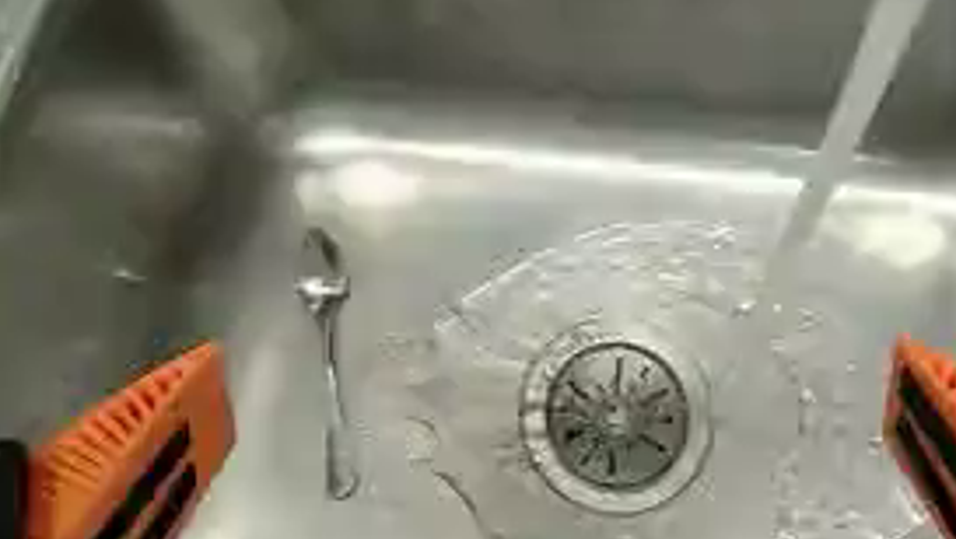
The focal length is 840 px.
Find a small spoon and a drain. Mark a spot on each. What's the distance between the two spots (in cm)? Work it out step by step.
Small spoon: pixel (320, 285), depth ~ 52.0 cm
Drain: pixel (614, 418), depth ~ 50.1 cm
Gap in the image plane ~ 19.8 cm
Depth gap = 52.0 - 50.1 = 1.9 cm
Total distance = sqrt(gap in the image plane**2 + depth gap**2) = sqrt(19.8**2 + 1.9**2) = 19.9 cm
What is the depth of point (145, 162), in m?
0.418
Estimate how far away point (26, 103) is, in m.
0.338
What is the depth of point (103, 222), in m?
0.389
